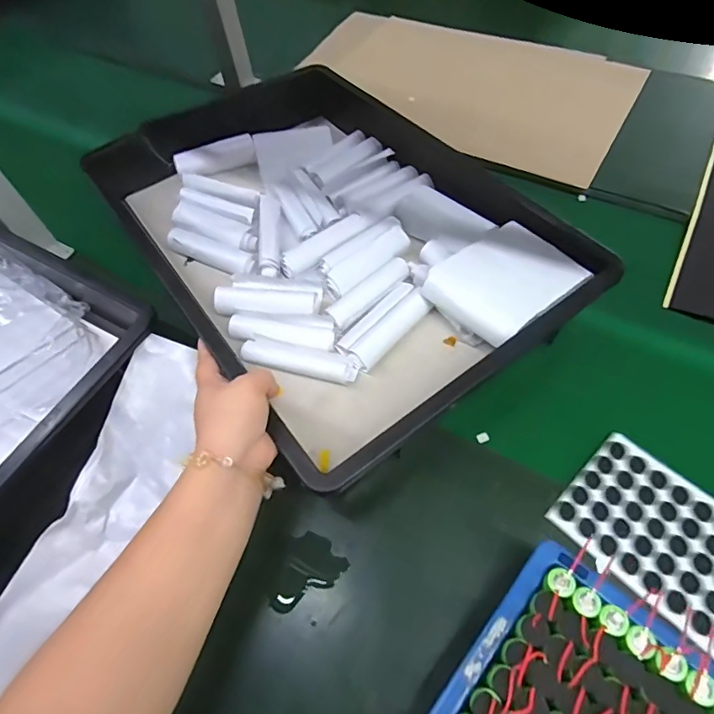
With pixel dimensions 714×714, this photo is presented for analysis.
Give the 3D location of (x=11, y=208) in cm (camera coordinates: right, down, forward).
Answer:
(-42.6, -18.3, 60.3)

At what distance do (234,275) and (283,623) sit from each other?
0.373m

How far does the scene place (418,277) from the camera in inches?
22.06

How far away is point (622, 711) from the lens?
291 millimetres

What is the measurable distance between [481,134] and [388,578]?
59.7 cm

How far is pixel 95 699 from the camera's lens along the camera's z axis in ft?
0.971

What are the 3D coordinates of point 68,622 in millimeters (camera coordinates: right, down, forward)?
(-187, 172, 317)

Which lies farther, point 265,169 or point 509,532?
point 265,169

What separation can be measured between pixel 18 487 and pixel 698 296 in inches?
28.36

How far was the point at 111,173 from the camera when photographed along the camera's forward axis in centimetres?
65.2

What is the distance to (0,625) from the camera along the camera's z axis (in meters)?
0.406

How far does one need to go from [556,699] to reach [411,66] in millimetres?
1024

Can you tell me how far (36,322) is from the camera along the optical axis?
1.770 ft

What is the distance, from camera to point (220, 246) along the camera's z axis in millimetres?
595

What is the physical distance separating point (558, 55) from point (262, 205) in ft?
2.111

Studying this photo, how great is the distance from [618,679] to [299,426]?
31.3 centimetres

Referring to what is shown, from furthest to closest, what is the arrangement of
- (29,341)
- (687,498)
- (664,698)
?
(29,341) > (687,498) > (664,698)

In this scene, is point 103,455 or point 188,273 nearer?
point 103,455

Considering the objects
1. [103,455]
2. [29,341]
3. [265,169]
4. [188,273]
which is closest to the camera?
[103,455]

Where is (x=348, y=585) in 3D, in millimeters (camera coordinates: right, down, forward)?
(-8, 195, 417)

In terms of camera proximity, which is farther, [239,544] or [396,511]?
[396,511]

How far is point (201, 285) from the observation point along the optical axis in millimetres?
608

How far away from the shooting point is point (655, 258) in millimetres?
586
